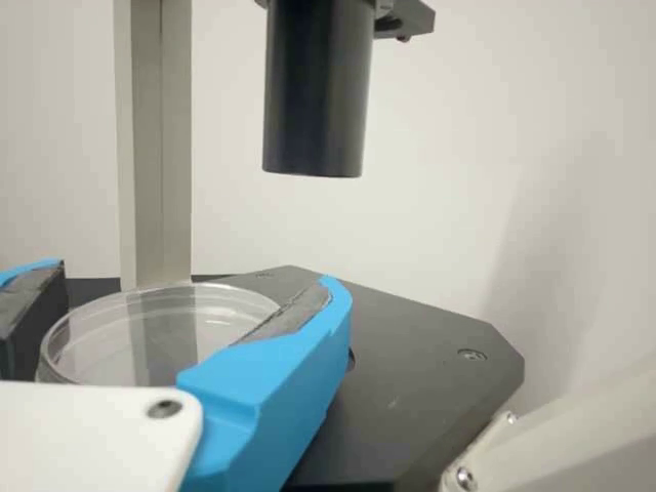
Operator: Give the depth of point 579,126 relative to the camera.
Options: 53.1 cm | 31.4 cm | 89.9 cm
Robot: 53.1 cm
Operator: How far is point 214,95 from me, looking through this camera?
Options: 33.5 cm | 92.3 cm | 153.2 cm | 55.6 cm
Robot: 55.6 cm
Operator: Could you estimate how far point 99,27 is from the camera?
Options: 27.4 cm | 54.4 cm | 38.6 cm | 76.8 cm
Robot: 54.4 cm
